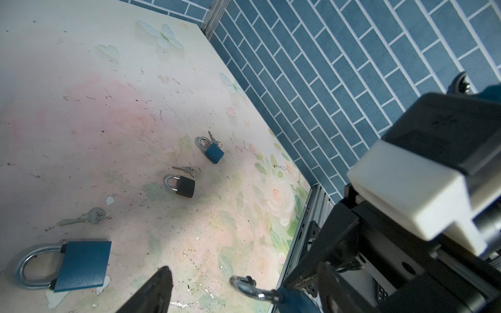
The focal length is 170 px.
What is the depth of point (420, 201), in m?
0.049
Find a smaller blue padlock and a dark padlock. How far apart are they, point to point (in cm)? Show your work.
Smaller blue padlock: at (214, 153), depth ≈ 39.7 cm
Dark padlock: at (185, 188), depth ≈ 31.2 cm
Offset across the image ≈ 7.5 cm
Depth offset = 39.7 − 31.2 = 8.5 cm
Straight-line distance = √(offset across the image² + depth offset²) = √(7.5² + 8.5²) = 11.3 cm
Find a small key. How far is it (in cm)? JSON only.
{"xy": [96, 215], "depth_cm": 22.4}
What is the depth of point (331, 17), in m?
0.513
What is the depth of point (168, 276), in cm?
8.7
